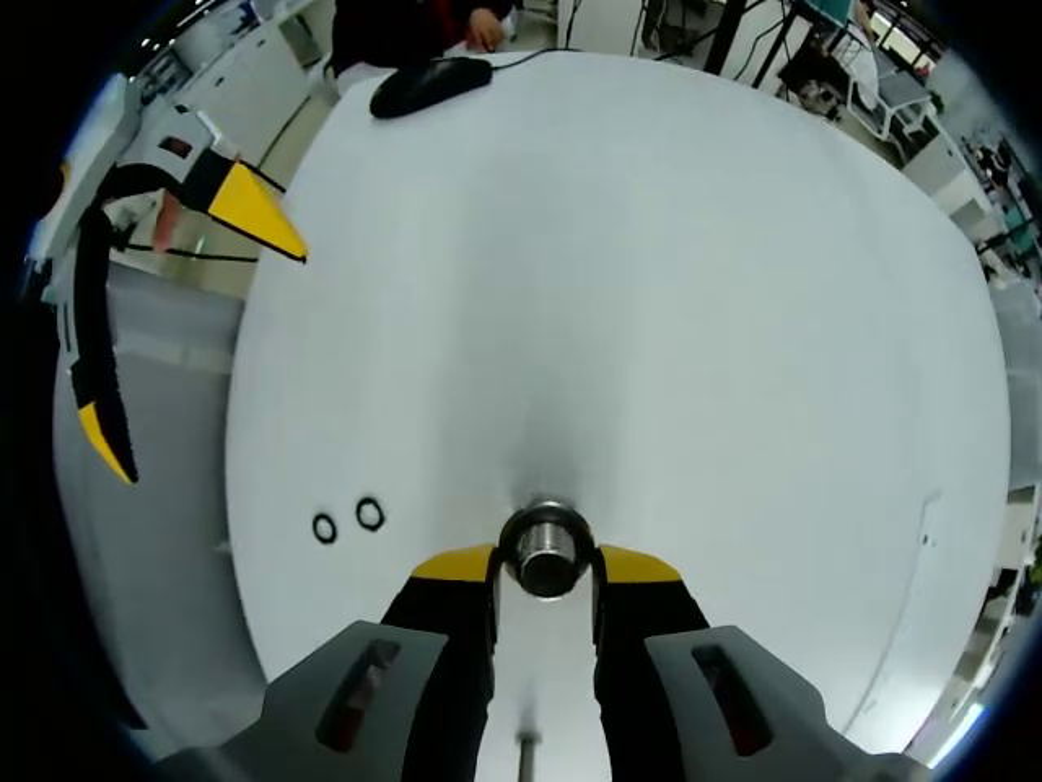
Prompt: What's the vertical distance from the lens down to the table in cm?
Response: It's 16.4 centimeters up.

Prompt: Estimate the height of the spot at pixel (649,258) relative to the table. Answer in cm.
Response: It's 0.0 centimeters up.

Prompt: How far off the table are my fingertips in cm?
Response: The tips are 3.2 centimeters up.

